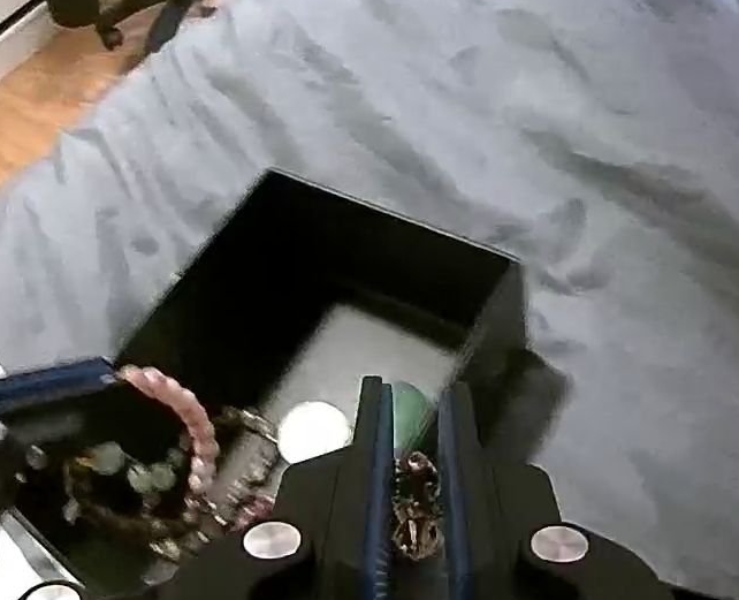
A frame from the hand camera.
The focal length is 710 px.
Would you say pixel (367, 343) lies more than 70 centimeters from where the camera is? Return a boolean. false
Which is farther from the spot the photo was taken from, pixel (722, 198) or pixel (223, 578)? pixel (722, 198)
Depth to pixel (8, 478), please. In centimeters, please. 14.5
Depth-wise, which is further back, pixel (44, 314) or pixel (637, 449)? pixel (44, 314)
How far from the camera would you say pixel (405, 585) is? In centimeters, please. 24.6
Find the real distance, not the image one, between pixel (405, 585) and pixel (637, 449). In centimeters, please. 9.9
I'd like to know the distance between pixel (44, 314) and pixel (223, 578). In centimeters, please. 27.3
